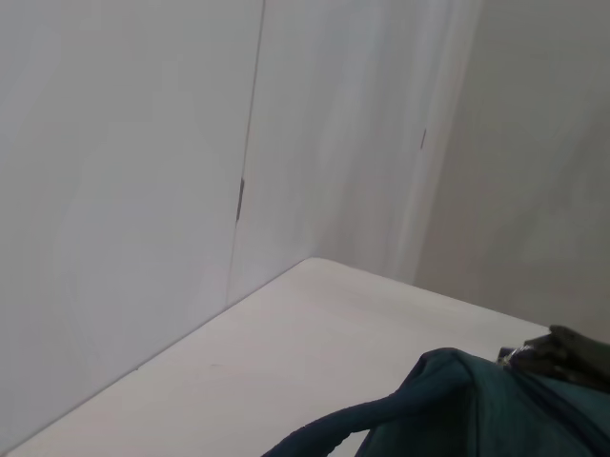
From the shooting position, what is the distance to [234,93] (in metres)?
0.485

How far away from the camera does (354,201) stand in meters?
0.872

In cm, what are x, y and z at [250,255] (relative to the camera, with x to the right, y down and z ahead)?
(-5.0, 2.5, 60.1)

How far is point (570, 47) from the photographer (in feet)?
4.412

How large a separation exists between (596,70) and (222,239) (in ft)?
3.810

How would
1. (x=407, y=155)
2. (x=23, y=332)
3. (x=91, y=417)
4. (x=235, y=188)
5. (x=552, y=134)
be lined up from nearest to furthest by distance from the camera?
(x=23, y=332)
(x=91, y=417)
(x=235, y=188)
(x=407, y=155)
(x=552, y=134)

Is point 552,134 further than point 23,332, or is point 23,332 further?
point 552,134

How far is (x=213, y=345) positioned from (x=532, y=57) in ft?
3.845

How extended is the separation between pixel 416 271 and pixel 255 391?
46.57 inches

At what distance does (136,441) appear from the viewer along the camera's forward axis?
1.287 feet

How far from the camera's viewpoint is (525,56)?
1.381 m

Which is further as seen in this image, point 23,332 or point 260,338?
point 260,338

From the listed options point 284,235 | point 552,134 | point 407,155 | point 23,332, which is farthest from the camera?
point 552,134

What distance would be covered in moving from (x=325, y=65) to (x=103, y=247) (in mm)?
348

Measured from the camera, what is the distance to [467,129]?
1.466 metres

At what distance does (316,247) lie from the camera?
0.781 meters

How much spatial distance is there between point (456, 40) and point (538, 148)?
1.288 ft

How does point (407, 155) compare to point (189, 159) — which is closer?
point (189, 159)

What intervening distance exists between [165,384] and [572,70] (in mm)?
1261

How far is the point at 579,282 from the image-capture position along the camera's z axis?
1.472m

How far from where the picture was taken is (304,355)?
1.759ft

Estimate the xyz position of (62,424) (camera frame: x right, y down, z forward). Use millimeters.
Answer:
(-160, 131, 397)

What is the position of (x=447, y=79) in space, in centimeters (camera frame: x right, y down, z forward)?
(31.2, -31.9, 122.5)
